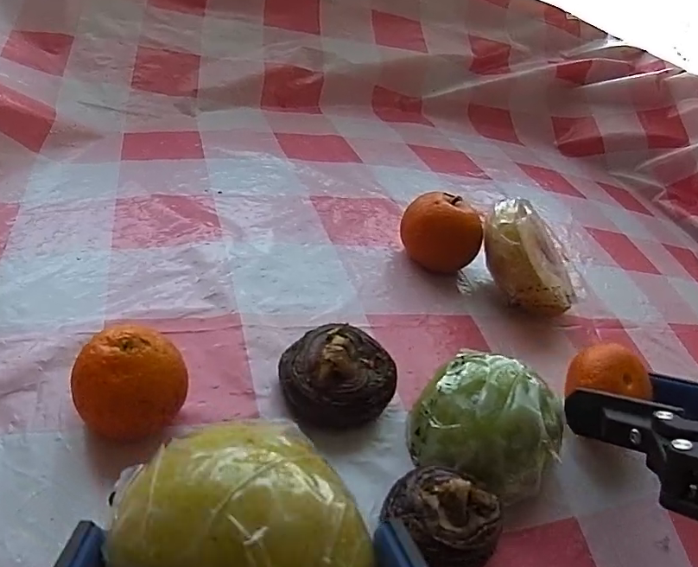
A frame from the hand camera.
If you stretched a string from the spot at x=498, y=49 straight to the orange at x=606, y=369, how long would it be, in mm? 485
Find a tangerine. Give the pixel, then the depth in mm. x=127, y=380, 150mm
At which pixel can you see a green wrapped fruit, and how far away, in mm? x=487, y=425, 169mm
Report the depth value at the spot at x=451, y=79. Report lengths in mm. 543
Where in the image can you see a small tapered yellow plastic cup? no small tapered yellow plastic cup in this image
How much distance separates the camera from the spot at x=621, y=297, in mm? 325
